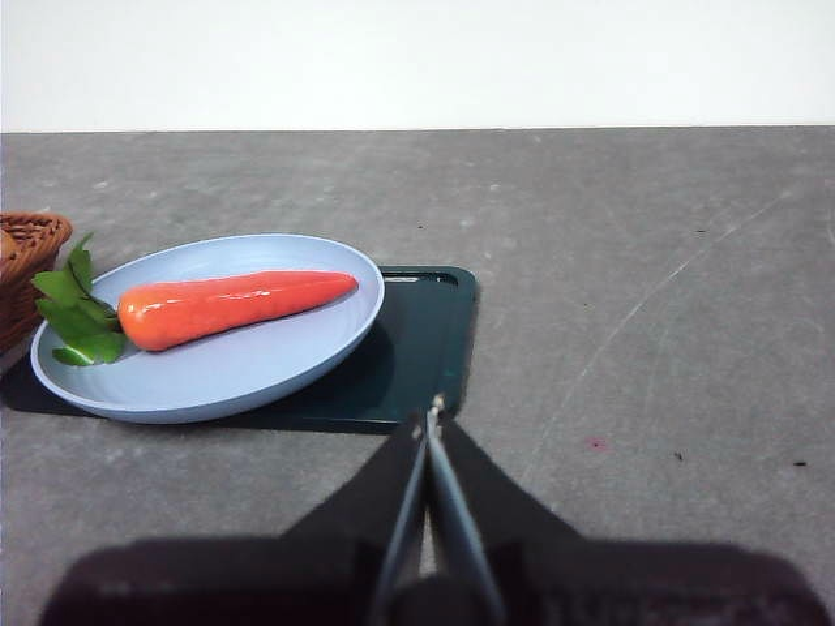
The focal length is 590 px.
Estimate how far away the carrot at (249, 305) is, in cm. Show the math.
Real size ≈ 12.7 cm
Edges: (120, 320), (339, 296)
Size in pixels = √((339 - 120)² + (320 - 296)²) = 220 px
Depth = focal length · real size / size in pixels = 590 · 12.7 / 220 = 34.1 cm
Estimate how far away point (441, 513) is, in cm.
10.5
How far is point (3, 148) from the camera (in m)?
0.790
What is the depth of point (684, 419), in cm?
29.8
